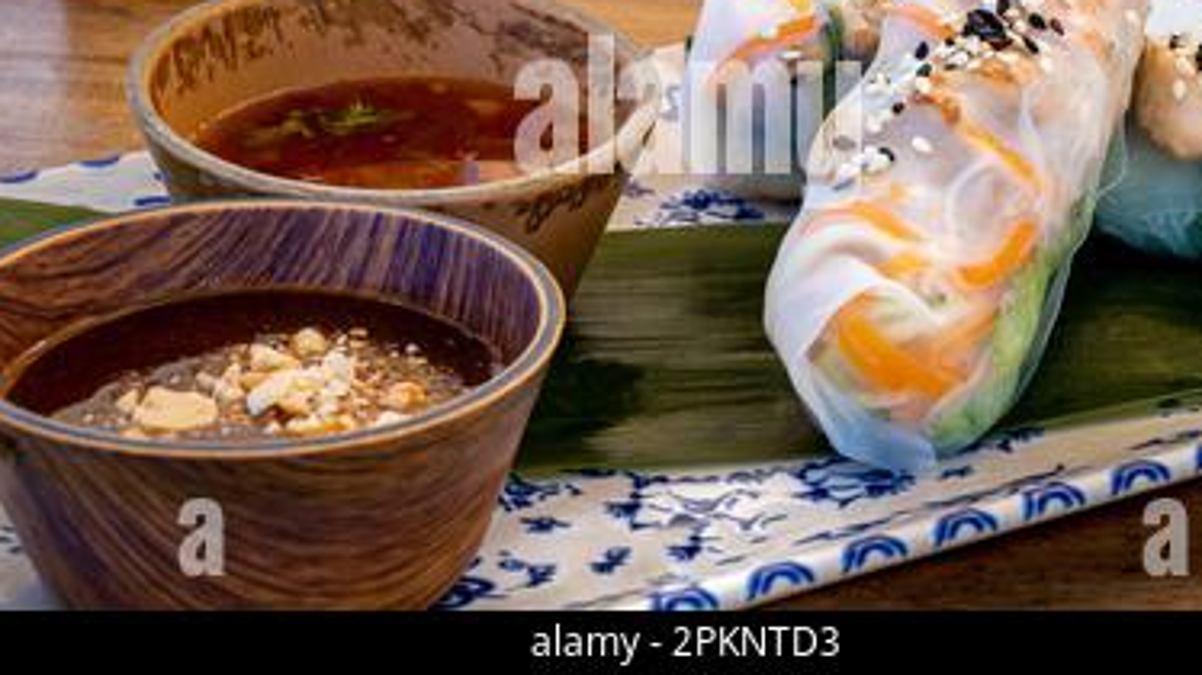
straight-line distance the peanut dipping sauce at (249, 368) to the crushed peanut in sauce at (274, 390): 1.1 cm
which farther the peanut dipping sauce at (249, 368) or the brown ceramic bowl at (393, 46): the brown ceramic bowl
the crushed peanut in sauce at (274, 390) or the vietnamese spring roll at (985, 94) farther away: the vietnamese spring roll
